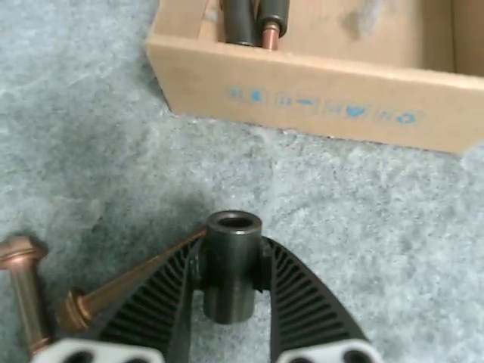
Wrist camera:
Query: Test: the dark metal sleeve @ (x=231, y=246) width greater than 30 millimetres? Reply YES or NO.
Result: NO
